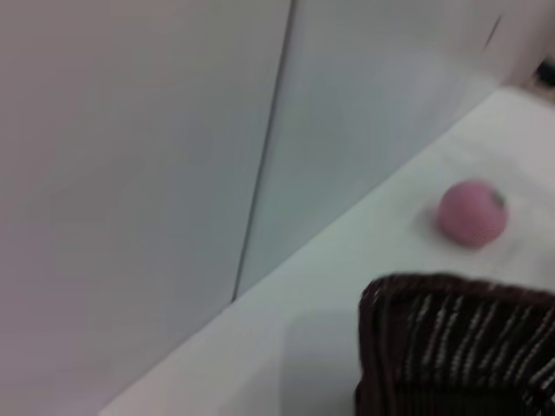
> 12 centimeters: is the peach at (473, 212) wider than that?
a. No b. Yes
a
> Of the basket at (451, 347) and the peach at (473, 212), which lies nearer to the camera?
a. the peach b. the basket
b
